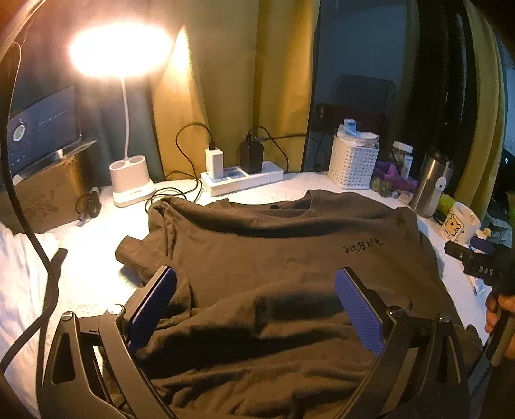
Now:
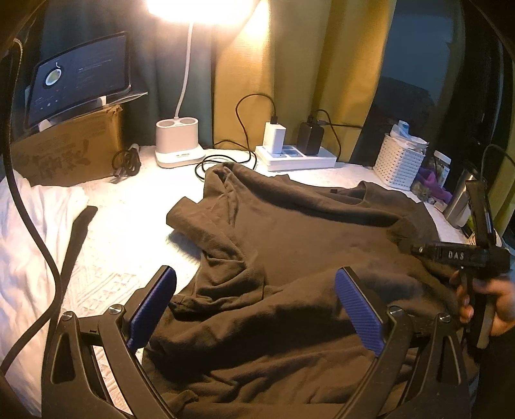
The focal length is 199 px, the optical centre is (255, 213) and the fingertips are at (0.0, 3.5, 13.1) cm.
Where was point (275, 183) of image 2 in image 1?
[208, 210]
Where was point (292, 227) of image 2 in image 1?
[227, 249]
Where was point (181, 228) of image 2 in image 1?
[126, 263]
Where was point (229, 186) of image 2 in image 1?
[168, 219]
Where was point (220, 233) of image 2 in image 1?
[153, 265]
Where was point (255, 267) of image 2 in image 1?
[182, 292]
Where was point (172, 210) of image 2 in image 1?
[118, 248]
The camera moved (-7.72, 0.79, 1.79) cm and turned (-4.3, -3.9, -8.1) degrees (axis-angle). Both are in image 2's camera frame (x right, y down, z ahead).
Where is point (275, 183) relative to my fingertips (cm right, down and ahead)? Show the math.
Same point in image 1: (208, 210)
Lens distortion: small
Corrected for the turn = (208, 210) rotated by (4.3, 3.9, 8.1) degrees = (224, 190)
Parallax in x = 224 − 275 = -51 px
Pixels from centre = 224 − 255 = -31 px
Depth = (focal length × move right − pixels from centre × move ahead) ÷ parallax = (199 × (-7.72) − (-31) × 1.79) ÷ (-51) = (-1536.28 − (-55.49)) ÷ (-51) = -1480.79 ÷ (-51) = 29.0 cm
Right of the camera = (x − centre x) × depth ÷ focal length = (275 − 255) × 29.0 ÷ 199 = 2.9 cm
Down from the camera = (y − centre y) × depth ÷ focal length = (183 − 213) × 29.0 ÷ 199 = -4.4 cm
From the fingertips = (right, down, depth) − fingertips = (2.9, -4.4, 29.0) − (0.0, 3.5, 13.1) = (2.9, -7.9, 15.9) cm
Would closing now pinch that exact spot? no
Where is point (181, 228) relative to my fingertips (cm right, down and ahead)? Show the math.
Same point in image 1: (126, 263)
Lens distortion: too large to triangulate
Estimated depth ≈ 20.8 cm
Right of the camera ≈ -8.1 cm
Down from the camera ≈ 1.6 cm
From the fingertips = (right, down, depth) − fingertips = (-8.1, 1.6, 20.8) − (0.0, 3.5, 13.1) = (-8.1, -1.9, 7.7) cm
Would closing now pinch that exact spot? no
